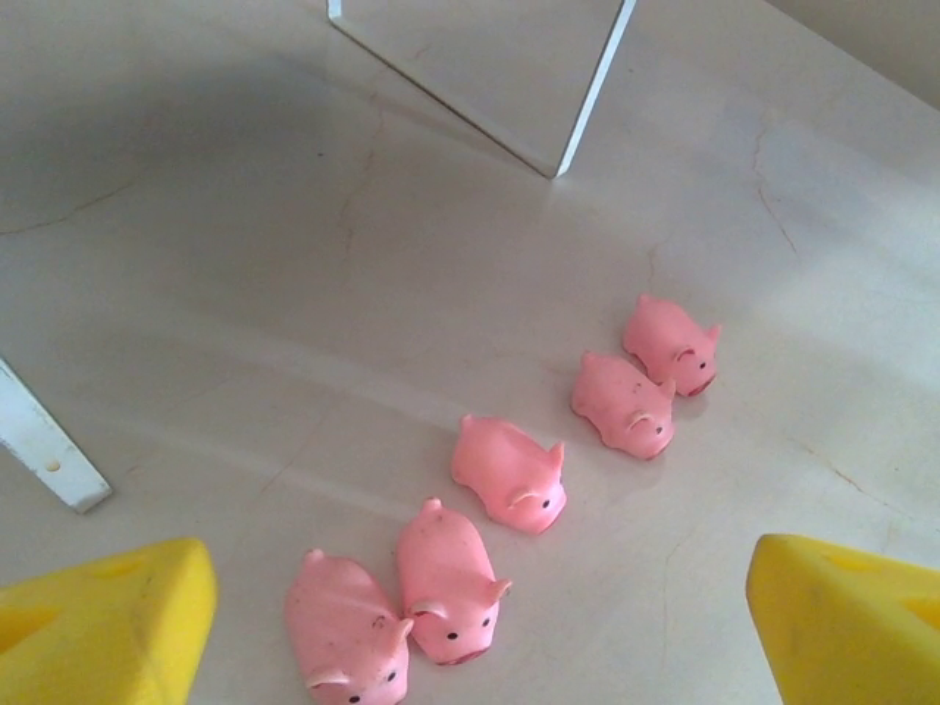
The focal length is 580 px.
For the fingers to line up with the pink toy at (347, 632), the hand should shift 0.037m to the left.
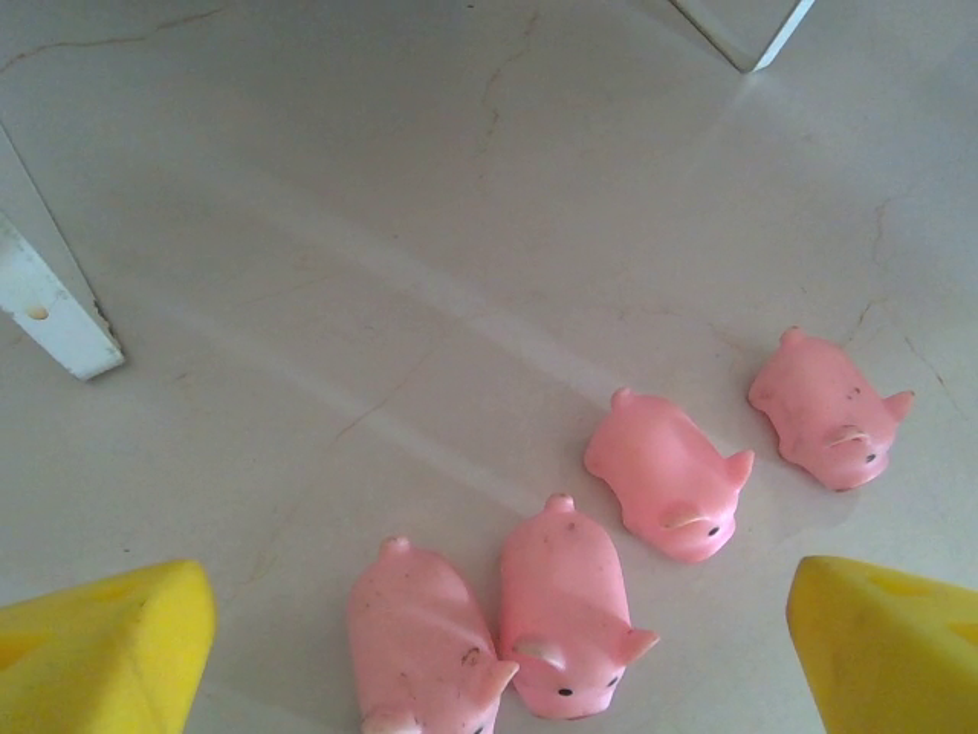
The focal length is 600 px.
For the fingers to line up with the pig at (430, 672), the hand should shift 0.014m to the left.
